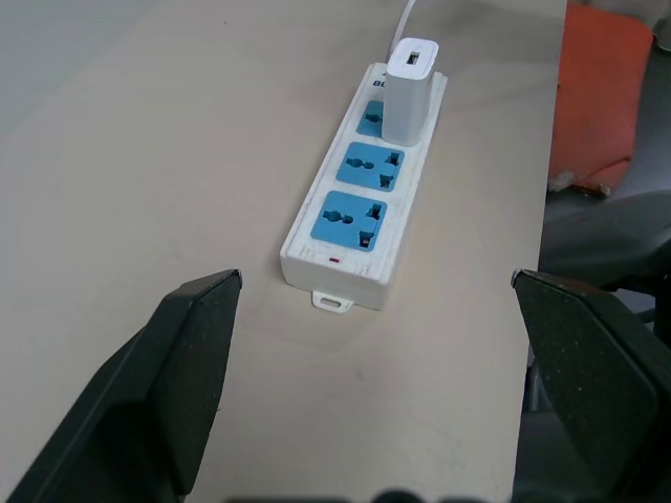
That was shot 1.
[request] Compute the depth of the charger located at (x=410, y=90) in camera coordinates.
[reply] 216 mm.
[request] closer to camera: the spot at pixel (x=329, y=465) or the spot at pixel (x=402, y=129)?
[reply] The spot at pixel (x=329, y=465).
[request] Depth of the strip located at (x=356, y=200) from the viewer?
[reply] 222 mm.
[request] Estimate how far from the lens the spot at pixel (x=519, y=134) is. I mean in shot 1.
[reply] 291 mm.
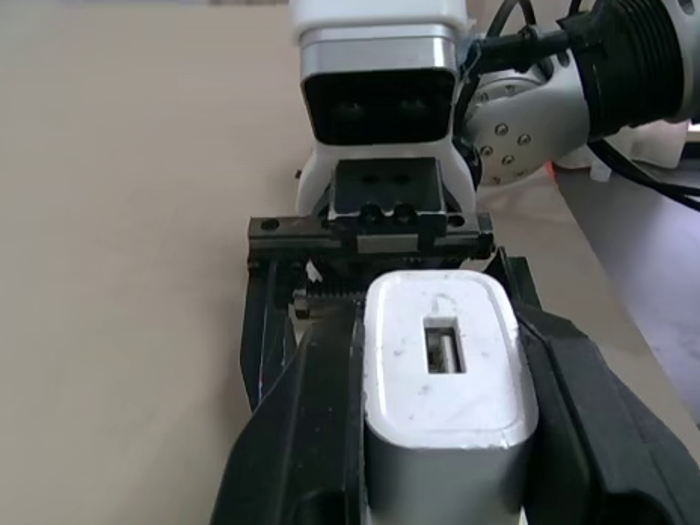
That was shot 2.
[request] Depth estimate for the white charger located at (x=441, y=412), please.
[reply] 73 mm.
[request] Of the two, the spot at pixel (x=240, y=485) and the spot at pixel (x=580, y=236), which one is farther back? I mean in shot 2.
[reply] The spot at pixel (x=580, y=236).
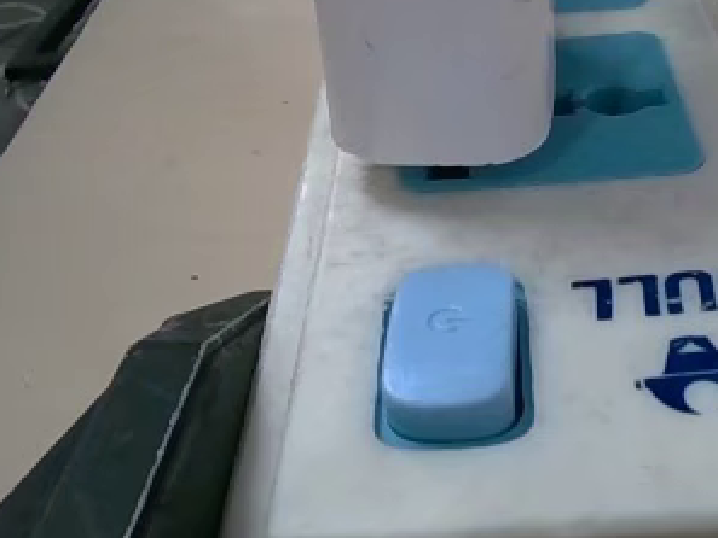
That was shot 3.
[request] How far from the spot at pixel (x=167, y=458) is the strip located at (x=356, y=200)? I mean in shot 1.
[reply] 172 mm.
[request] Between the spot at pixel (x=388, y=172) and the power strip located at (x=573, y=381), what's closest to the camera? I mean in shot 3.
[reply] The power strip located at (x=573, y=381).
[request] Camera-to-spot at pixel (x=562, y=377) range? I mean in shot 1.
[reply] 82 mm.
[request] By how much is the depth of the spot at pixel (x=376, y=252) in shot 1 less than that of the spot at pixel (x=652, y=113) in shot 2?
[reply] 63 mm.
